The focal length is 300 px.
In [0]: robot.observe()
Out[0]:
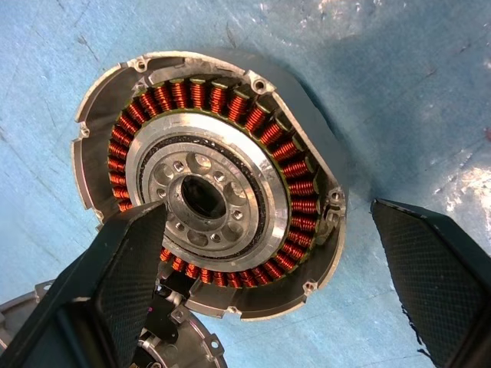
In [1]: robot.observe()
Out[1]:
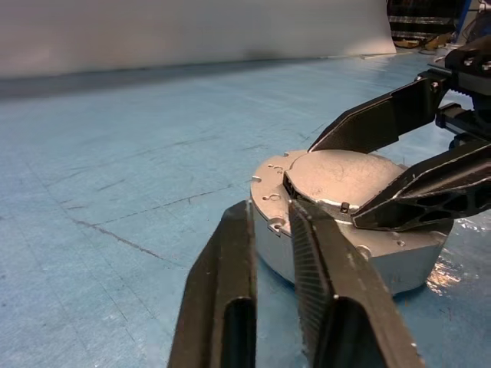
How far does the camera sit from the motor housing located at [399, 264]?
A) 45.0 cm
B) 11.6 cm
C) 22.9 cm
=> B
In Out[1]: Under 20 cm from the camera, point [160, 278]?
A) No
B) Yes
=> B
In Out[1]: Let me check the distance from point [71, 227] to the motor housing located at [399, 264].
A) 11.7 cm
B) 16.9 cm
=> B
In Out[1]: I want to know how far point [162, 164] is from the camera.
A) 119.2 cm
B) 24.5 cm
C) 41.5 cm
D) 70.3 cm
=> B
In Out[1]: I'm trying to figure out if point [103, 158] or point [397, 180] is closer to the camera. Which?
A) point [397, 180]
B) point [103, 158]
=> A
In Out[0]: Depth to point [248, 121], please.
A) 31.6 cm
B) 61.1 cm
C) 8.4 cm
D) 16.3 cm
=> C
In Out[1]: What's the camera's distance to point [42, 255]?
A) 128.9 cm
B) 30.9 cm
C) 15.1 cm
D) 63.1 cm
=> C
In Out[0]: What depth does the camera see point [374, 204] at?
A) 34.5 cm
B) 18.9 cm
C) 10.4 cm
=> C
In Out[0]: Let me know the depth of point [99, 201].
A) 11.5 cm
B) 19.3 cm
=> A
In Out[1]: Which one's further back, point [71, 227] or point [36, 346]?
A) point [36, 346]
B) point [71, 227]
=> B
